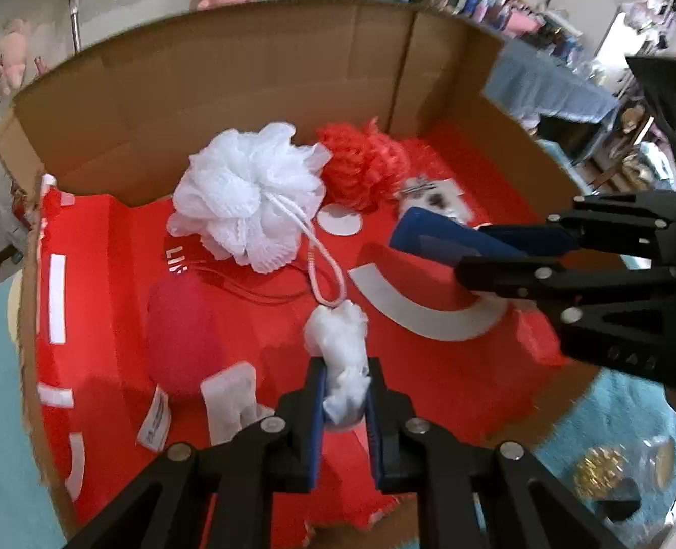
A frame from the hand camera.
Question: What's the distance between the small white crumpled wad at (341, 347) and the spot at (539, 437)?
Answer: 121 mm

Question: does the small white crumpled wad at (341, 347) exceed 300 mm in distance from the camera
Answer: No

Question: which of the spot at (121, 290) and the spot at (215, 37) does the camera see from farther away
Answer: The spot at (121, 290)

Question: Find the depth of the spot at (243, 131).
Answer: 206 mm

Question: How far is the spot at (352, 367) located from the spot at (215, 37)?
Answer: 195 mm

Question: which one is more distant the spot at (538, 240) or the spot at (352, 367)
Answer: The spot at (538, 240)

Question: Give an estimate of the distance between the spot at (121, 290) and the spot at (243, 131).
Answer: 141 mm

